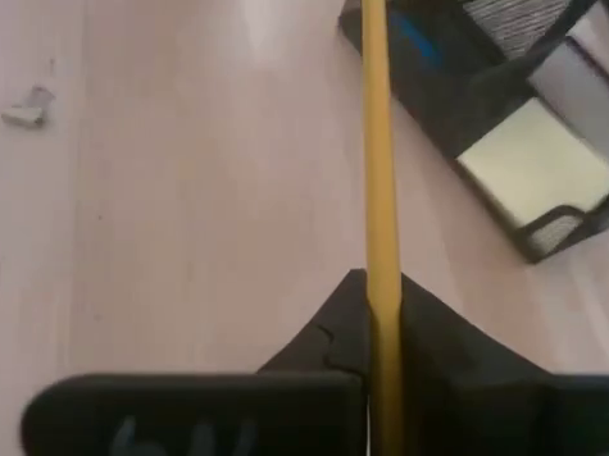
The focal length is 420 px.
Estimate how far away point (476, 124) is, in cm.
25.3
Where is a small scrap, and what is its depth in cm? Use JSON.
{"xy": [25, 115], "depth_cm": 20.2}
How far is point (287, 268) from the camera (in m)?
0.21
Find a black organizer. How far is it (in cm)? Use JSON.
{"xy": [460, 73], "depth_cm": 25.3}
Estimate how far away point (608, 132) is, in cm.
26.6
